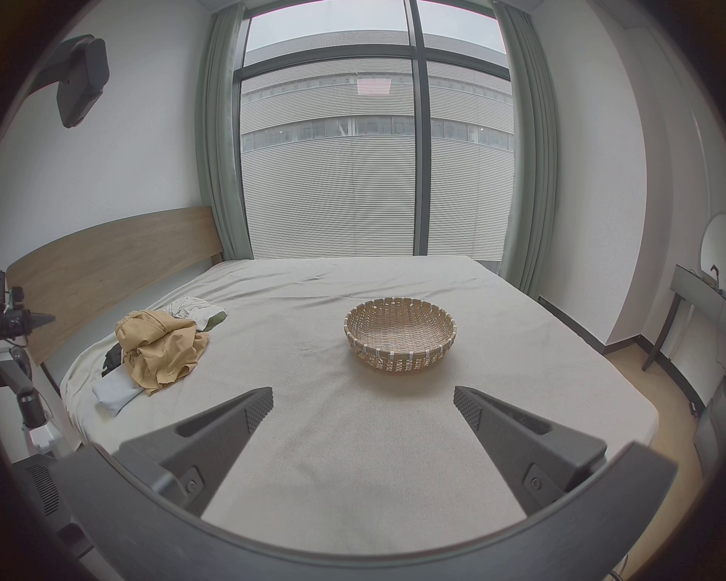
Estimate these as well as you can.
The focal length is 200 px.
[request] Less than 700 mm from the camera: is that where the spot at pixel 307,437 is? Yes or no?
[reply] Yes.
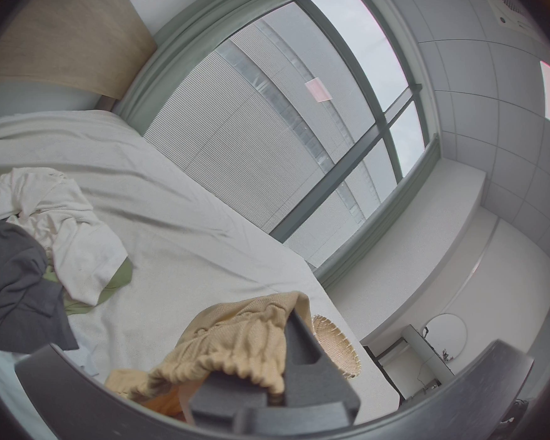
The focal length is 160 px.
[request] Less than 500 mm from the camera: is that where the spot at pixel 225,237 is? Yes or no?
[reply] No.
